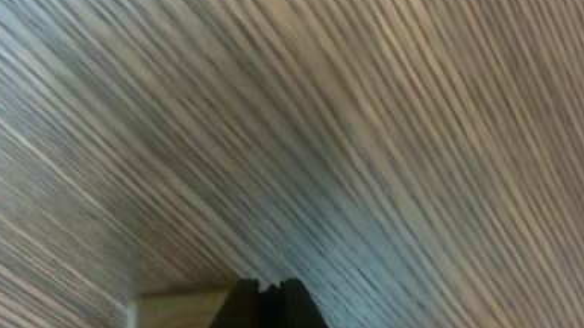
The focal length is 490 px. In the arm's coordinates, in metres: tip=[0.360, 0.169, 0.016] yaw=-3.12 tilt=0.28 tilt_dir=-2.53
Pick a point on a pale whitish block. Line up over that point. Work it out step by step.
Pale whitish block: pixel (170, 319)
Spot straight below the gripper: (243, 233)
Offset right in the picture: about -0.018 m
Offset up in the picture: about -0.017 m
Picture right, in the arm's axes = (cos(yaw), sin(yaw)) = (cos(-3.12), sin(-3.12)) = (-1.000, -0.022)
Picture up, in the arm's axes = (-sin(yaw), cos(yaw)) = (0.022, -1.000)
Move = offset right * picture right + offset up * picture up = -0.018 * (-1.000, -0.022) + (-0.017) * (0.022, -1.000) = (0.018, 0.017) m
Target = tip + move = (0.360, 0.169) + (0.018, 0.017) = (0.378, 0.186) m
Length of the move = sqrt(0.018^2 + 0.017^2) = 0.025 m
Already lined up (within 0.02 m)? 0.025 >= 0.02, so no
